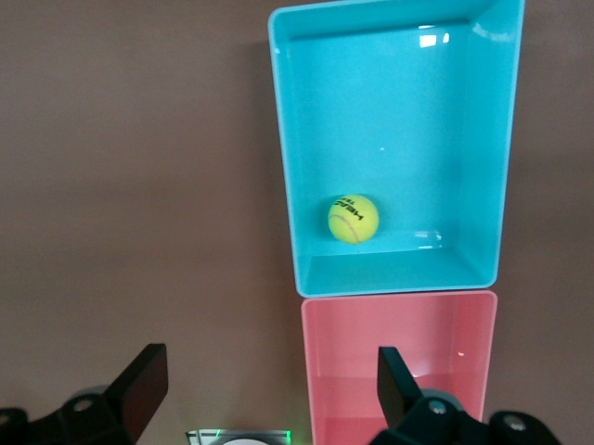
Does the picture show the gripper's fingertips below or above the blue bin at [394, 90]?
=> below
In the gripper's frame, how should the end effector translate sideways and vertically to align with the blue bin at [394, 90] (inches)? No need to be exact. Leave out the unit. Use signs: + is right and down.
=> 5, -8
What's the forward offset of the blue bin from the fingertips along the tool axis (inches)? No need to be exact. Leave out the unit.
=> 13
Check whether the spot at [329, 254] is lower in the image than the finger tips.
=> no
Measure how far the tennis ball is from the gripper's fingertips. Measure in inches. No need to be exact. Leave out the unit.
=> 12
